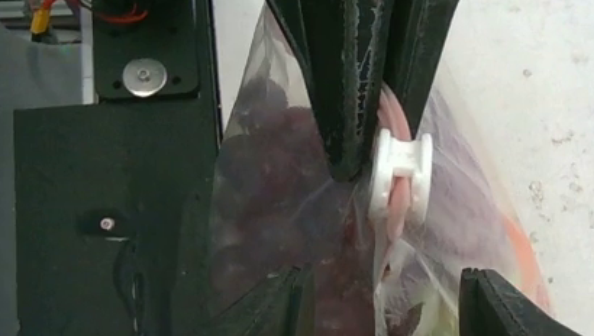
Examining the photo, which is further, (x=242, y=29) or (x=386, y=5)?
(x=242, y=29)

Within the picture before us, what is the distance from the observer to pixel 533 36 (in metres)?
0.497

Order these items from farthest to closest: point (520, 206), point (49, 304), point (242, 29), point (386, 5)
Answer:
point (242, 29) > point (520, 206) > point (49, 304) > point (386, 5)

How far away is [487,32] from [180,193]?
0.269 metres

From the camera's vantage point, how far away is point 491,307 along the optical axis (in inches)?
4.24

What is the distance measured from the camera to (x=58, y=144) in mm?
454

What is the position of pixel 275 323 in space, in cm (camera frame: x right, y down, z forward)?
(-0.3, 2.7, 10.9)

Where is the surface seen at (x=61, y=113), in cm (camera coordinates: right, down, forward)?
(-15.7, -3.6, 46.1)

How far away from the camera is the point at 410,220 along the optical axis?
0.122 metres

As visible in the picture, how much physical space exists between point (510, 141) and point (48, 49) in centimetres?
34.3

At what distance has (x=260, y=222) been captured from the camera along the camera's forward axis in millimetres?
214

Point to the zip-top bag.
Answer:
(428, 333)

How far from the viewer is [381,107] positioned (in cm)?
12.5

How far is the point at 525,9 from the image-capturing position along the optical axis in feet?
1.656

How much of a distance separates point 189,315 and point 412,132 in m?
0.325

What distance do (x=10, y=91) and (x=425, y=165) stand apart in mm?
418

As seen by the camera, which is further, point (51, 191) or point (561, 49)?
point (561, 49)

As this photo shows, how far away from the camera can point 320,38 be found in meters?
0.129
